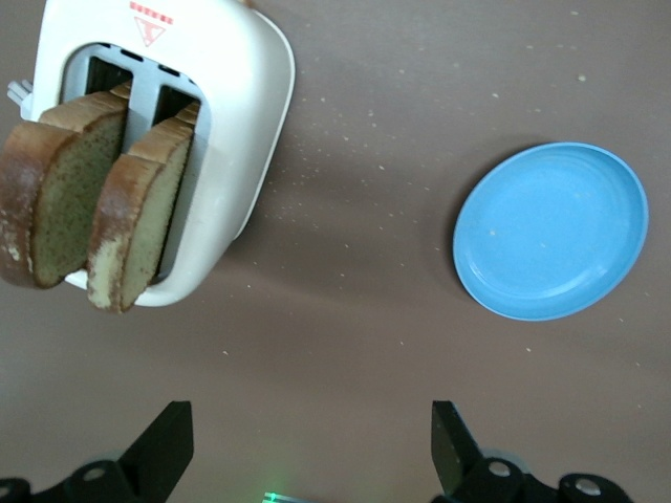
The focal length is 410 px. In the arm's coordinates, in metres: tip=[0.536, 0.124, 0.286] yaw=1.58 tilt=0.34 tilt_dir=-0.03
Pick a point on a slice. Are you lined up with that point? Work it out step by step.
Slice: at (133, 212)
Going straight down, the gripper lands at: (331, 199)
Error right in the image ≈ -0.087 m
Error up in the image ≈ 0.065 m, after correcting for the viewing angle (in raw pixels, the point is below the landing spot)
Image right, in the arm's axes = (cos(yaw), sin(yaw)) = (cos(1.58), sin(1.58)) = (-0.009, 1.000)
Image up, in the arm's axes = (-sin(yaw), cos(yaw)) = (-1.000, -0.009)
Move = error right · image right + error up · image up = -0.087 · (-0.009, 1.000) + 0.065 · (-1.000, -0.009) = (-0.064, -0.088) m
Goal = tip + move = (0.536, 0.124) + (-0.064, -0.088) = (0.472, 0.036) m
Distance to move = √((-0.064)² + (-0.088)²) = 0.109 m
Lined up (within 0.02 m)? 0.109 ≥ 0.02, so no
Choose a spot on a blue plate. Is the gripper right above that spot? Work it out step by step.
Blue plate: at (550, 231)
Going straight down, the gripper lands at: (331, 199)
Error right in the image ≈ 0.236 m
Error up in the image ≈ -0.035 m
Image right, in the arm's axes = (cos(yaw), sin(yaw)) = (cos(1.58), sin(1.58)) = (-0.009, 1.000)
Image up, in the arm's axes = (-sin(yaw), cos(yaw)) = (-1.000, -0.009)
Move = error right · image right + error up · image up = 0.236 · (-0.009, 1.000) + (-0.035) · (-1.000, -0.009) = (0.033, 0.236) m
Goal = tip + move = (0.536, 0.124) + (0.033, 0.236) = (0.569, 0.360) m
Distance to move = √(0.033² + 0.236²) = 0.238 m
Lined up (within 0.02 m)? 0.238 ≥ 0.02, so no
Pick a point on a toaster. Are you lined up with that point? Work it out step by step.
Toaster: at (215, 52)
Going straight down, the gripper lands at: (331, 199)
Error right in the image ≈ -0.060 m
Error up in the image ≈ 0.136 m
Image right, in the arm's axes = (cos(yaw), sin(yaw)) = (cos(1.58), sin(1.58)) = (-0.009, 1.000)
Image up, in the arm's axes = (-sin(yaw), cos(yaw)) = (-1.000, -0.009)
Move = error right · image right + error up · image up = -0.060 · (-0.009, 1.000) + 0.136 · (-1.000, -0.009) = (-0.135, -0.061) m
Goal = tip + move = (0.536, 0.124) + (-0.135, -0.061) = (0.401, 0.063) m
Distance to move = √((-0.135)² + (-0.061)²) = 0.148 m
Lined up (within 0.02 m)? 0.148 ≥ 0.02, so no
